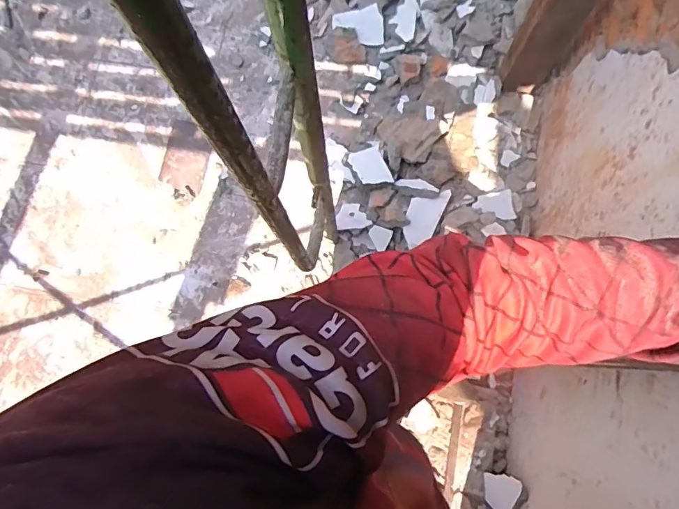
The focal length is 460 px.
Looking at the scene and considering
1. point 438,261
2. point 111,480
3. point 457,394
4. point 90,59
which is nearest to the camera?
point 111,480

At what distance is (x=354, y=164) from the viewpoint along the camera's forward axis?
1.374 metres

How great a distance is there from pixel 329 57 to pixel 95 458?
5.132 feet

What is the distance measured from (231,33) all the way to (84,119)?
0.554 meters

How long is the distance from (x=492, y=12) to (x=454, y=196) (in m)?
0.637

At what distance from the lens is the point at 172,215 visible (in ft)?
4.659

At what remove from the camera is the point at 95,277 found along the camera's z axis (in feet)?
4.510

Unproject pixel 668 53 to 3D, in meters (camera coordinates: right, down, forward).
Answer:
(0.583, -0.356, 0.817)

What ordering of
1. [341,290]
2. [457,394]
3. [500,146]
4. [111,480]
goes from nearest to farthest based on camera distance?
[111,480]
[341,290]
[457,394]
[500,146]

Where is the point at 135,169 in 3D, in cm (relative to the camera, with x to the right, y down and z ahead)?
(-63.9, -26.7, 144.6)

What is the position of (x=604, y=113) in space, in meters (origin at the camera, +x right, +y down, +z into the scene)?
(0.583, -0.311, 1.018)

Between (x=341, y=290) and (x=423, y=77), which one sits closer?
(x=341, y=290)

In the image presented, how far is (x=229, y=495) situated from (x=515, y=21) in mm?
1589

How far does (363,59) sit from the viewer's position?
1.526 metres

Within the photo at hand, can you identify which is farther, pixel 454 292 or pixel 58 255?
pixel 58 255

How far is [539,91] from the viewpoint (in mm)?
1406

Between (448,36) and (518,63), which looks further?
(448,36)

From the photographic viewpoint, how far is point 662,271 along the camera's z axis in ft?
0.899

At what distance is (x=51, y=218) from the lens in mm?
1406

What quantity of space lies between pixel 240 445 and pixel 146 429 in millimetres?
33

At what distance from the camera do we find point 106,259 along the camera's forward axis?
1.406 metres

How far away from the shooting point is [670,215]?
74.1 centimetres

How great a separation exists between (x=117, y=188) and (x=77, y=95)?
0.383 metres
